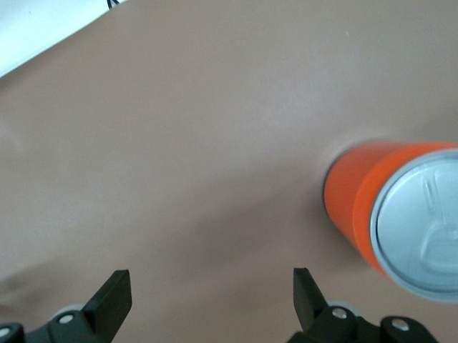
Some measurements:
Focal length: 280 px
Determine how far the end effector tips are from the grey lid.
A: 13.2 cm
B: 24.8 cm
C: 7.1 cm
B
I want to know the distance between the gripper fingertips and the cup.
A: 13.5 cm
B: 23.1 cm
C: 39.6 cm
B
